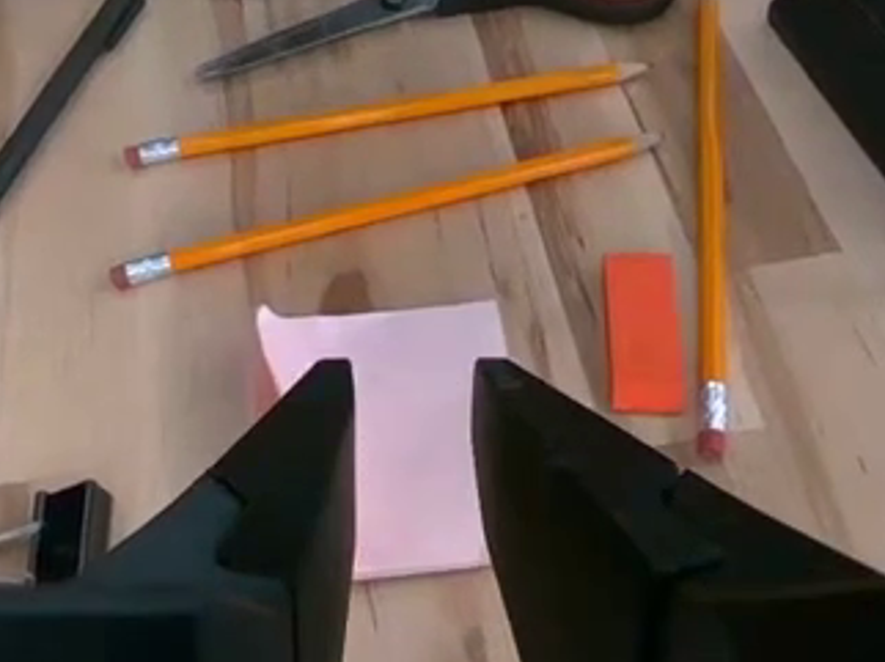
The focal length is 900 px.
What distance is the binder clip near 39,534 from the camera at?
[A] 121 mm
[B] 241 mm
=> B
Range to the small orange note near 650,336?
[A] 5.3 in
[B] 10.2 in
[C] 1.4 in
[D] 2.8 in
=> B
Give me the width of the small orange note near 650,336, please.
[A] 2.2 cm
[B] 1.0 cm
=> A
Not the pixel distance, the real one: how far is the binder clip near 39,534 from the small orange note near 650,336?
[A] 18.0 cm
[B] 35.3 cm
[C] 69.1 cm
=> A
